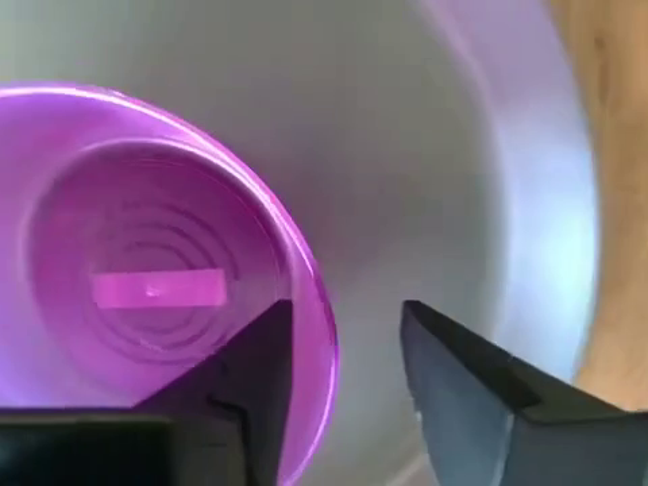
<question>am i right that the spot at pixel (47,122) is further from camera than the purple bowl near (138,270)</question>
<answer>Nope.</answer>
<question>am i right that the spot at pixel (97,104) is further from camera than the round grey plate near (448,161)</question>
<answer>Nope.</answer>
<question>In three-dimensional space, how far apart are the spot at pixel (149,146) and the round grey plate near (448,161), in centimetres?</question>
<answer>About 9 centimetres.</answer>
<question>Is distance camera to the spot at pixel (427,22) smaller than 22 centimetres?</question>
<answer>Yep.</answer>
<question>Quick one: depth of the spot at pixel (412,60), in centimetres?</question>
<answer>About 13 centimetres.</answer>
